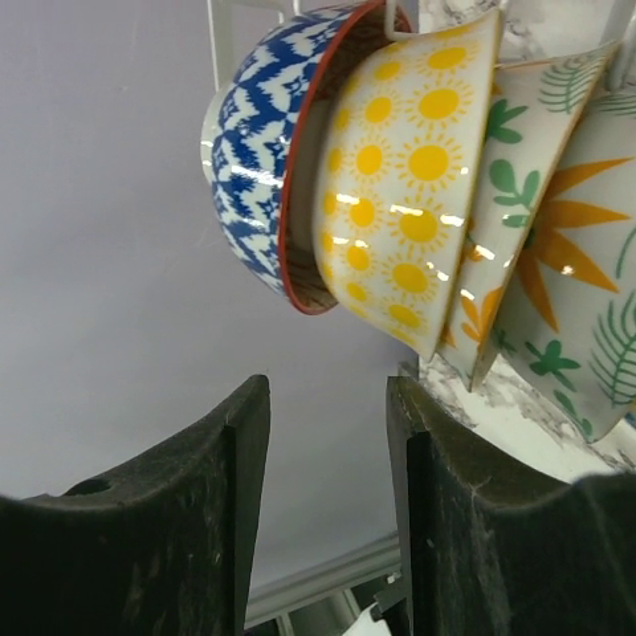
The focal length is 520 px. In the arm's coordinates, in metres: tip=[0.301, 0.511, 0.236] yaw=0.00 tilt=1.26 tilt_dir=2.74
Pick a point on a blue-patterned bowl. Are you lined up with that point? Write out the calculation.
Blue-patterned bowl: pixel (298, 66)
Going straight down, the gripper lands at: (450, 358)
Gap right in the image ≈ -0.043 m
Gap up in the image ≈ 0.080 m
Image right, in the arm's axes = (cos(yaw), sin(yaw)) = (cos(0.00), sin(0.00)) = (1.000, 0.000)
Image up, in the arm's axes = (-sin(yaw), cos(yaw)) = (0.000, 1.000)
Move = gap right × image right + gap up × image up = -0.043 × (1.000, 0.000) + 0.080 × (0.000, 1.000) = (-0.043, 0.080) m
New position = tip + move = (0.301, 0.511) + (-0.043, 0.080) = (0.258, 0.591) m
Distance to move = √((-0.043)² + 0.080²) = 0.091 m
Lined up (within 0.02 m)? 0.091 ≥ 0.02, so no
